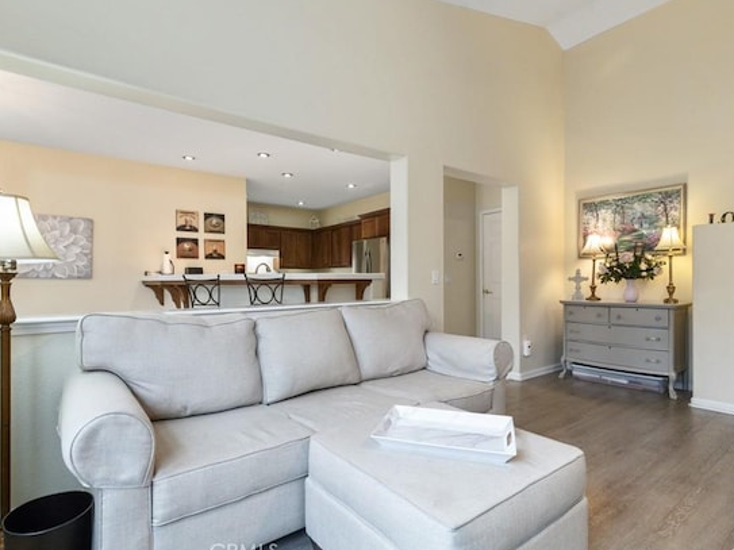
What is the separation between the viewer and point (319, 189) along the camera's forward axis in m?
6.69

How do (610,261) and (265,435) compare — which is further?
(610,261)

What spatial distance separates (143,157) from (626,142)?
17.8ft

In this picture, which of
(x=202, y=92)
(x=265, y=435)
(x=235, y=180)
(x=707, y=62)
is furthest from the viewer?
(x=235, y=180)

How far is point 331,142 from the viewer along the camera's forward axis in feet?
9.28

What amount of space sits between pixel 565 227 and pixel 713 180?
1373 mm

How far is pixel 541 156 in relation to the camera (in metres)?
4.49

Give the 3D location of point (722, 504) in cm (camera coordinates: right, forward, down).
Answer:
(167, 192, 108)

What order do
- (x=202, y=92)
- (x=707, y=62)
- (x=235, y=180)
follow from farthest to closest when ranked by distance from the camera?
(x=235, y=180), (x=707, y=62), (x=202, y=92)

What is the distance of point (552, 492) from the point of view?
1.26m

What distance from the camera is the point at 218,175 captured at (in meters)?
5.78

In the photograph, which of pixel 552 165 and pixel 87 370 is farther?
pixel 552 165

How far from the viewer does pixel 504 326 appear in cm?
435

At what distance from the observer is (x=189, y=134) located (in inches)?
162

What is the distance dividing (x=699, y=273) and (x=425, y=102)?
264 cm

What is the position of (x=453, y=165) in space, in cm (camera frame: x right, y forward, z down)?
(75, 354, -95)

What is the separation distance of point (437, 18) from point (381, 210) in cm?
323

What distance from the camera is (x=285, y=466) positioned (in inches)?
60.6

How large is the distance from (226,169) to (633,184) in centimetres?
486

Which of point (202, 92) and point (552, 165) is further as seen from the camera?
point (552, 165)

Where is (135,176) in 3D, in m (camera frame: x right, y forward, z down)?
(-2.91, 5.10, -1.24)

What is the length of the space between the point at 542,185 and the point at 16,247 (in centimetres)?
451

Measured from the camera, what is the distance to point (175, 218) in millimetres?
5412
